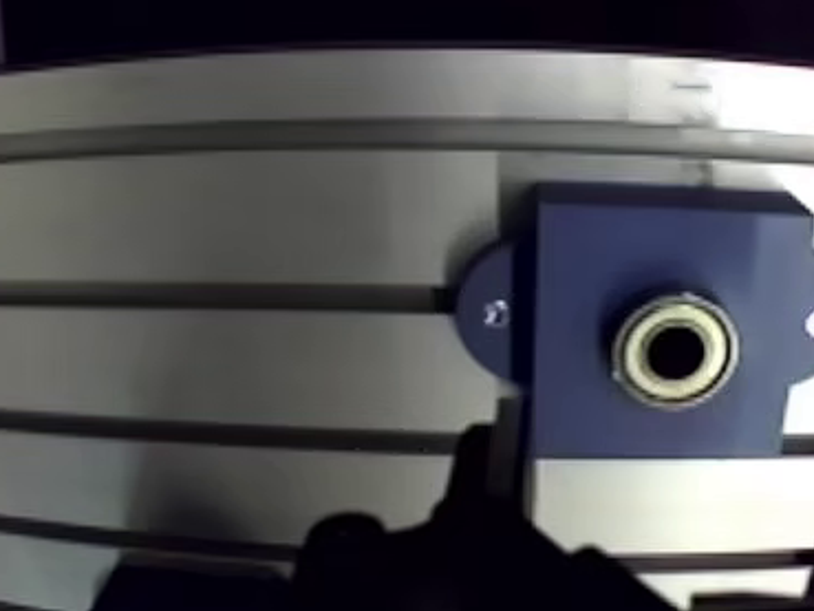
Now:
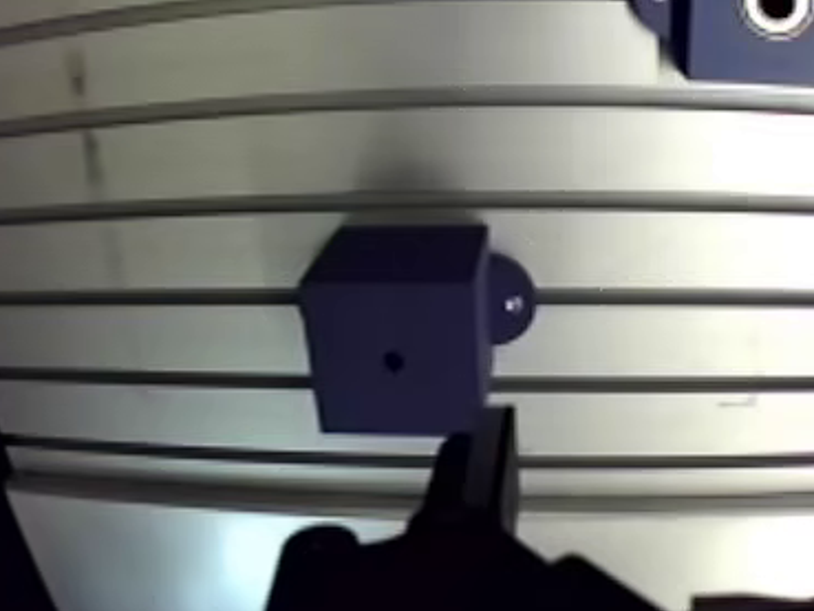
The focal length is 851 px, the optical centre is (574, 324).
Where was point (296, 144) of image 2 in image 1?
[54, 469]
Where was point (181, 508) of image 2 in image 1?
out of view
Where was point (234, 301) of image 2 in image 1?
out of view
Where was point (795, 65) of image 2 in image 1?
[699, 434]
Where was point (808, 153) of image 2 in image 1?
[715, 503]
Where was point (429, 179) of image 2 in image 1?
[212, 525]
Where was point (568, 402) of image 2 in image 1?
out of view
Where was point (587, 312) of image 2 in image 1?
out of view
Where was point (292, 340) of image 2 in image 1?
out of view
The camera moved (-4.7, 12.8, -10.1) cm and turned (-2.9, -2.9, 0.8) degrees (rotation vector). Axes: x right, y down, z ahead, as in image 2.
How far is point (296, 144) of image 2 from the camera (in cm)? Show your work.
Same point in image 1: (54, 469)
Lens distortion: too large to triangulate
Depth ≈ 38.2 cm
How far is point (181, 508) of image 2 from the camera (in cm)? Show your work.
Same point in image 1: out of view, so can't triangulate
Depth ≈ 46.1 cm
